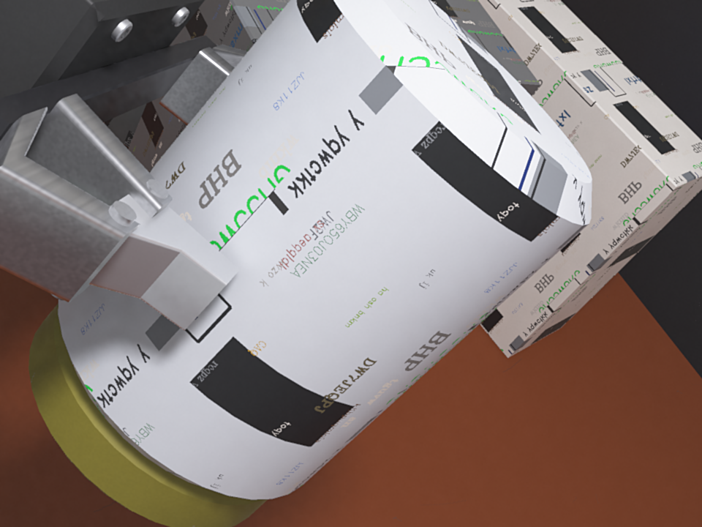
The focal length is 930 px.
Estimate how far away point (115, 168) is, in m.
0.168
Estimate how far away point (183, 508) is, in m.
0.209
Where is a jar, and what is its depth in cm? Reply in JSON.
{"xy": [335, 249], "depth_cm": 17.3}
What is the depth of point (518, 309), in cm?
56.4
